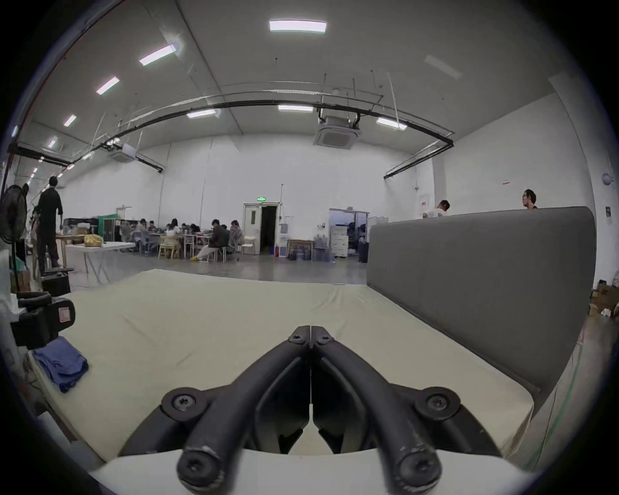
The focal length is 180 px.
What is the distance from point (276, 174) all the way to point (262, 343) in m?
7.346

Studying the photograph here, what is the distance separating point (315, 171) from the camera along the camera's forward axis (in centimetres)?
713.4

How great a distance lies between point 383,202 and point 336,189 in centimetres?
217.3

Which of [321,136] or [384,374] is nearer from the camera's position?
[384,374]

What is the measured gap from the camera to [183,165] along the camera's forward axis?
657.0 cm

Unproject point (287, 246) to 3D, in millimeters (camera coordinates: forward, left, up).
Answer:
(6916, 853, 49)

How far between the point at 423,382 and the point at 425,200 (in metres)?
8.484

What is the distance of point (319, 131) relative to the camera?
367.1cm

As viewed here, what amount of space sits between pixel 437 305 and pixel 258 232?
23.128 feet

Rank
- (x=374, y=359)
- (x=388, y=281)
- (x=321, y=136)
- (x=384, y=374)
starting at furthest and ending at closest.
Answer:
(x=321, y=136)
(x=388, y=281)
(x=374, y=359)
(x=384, y=374)

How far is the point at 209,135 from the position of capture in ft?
21.361

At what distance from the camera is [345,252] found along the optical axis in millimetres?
7919

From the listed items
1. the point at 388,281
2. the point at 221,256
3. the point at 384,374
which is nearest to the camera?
the point at 384,374

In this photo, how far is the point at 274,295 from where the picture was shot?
3.698 feet

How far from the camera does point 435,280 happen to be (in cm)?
68.5

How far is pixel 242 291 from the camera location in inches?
44.52

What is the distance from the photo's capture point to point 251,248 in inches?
279.80

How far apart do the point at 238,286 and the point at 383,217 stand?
21.188ft

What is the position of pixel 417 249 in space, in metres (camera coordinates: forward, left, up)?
(0.836, -0.552, -0.010)

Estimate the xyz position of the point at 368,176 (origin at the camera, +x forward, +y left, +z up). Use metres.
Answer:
(7.318, -2.568, 3.095)

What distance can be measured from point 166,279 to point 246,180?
264.16 inches

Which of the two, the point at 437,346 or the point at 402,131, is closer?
the point at 437,346

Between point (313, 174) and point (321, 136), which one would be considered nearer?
point (321, 136)
